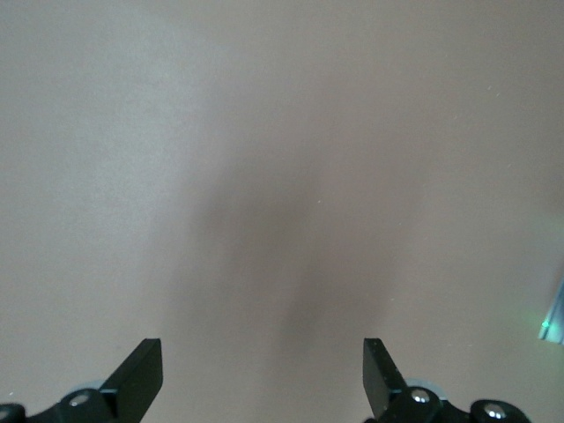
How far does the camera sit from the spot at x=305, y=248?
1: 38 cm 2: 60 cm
1
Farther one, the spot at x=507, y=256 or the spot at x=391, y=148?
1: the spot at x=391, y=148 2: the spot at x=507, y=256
2
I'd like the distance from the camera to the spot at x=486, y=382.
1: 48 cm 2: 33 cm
1
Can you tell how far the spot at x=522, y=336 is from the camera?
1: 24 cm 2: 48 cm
2
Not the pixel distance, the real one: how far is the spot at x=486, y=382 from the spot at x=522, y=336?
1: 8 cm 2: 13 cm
1
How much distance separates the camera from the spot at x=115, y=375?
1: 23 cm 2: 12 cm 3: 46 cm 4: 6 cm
2
